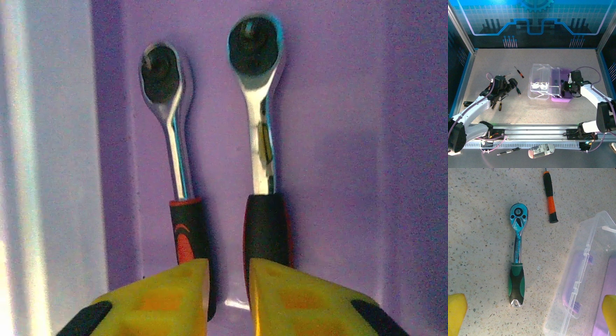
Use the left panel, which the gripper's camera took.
| tool-frame up/down offset to the red-handled ratchet at (175, 161) | Up by 1.2 cm |
| offset from gripper axis to the black-handled ratchet at (260, 140) | Right by 1.5 cm and up by 2.8 cm |
| left or right from the fingertips to the red-handled ratchet at (175, 161) | Left |
| the red-handled ratchet at (175, 161) forward offset from the jaw tips along the gripper's axis | 6.5 cm |
